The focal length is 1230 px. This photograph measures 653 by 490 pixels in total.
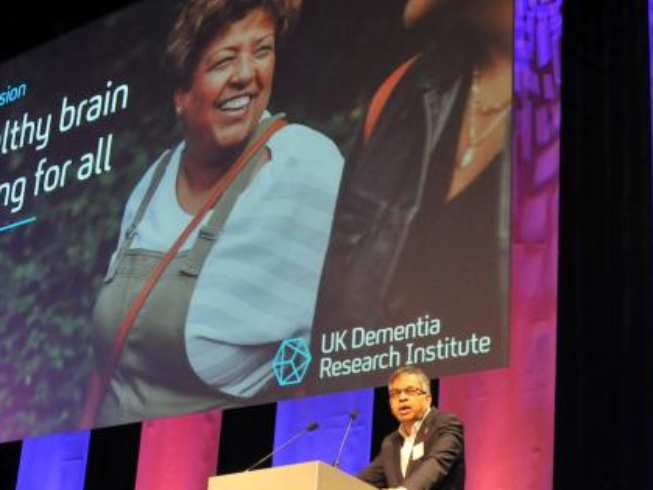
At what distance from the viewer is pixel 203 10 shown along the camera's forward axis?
6.50 m

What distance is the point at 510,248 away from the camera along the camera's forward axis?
4.80 metres

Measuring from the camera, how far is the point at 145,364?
577 cm

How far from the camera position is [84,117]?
682cm

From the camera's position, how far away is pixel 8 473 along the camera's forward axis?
7575mm

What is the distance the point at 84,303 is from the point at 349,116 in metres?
1.69

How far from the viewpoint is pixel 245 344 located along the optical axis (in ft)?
17.8

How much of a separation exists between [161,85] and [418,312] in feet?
7.36

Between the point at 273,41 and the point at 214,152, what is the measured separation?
0.63 meters

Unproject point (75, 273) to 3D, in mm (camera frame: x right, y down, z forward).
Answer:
(-1274, 148, 6353)

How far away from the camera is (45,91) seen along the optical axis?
7.19 m

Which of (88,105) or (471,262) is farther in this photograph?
(88,105)

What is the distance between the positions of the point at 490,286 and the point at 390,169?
821 millimetres

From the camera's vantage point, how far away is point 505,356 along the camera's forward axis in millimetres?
4625

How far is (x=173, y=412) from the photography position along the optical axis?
18.2 ft

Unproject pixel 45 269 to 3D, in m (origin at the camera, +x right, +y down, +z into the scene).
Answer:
(-1.46, 0.13, 6.52)

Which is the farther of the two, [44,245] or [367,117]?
[44,245]

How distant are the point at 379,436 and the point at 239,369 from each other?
2.57 ft

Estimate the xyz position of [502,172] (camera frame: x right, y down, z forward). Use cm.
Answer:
(72, -30, 498)

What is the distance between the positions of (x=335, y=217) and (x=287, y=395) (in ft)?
2.70

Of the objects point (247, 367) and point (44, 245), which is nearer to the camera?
point (247, 367)
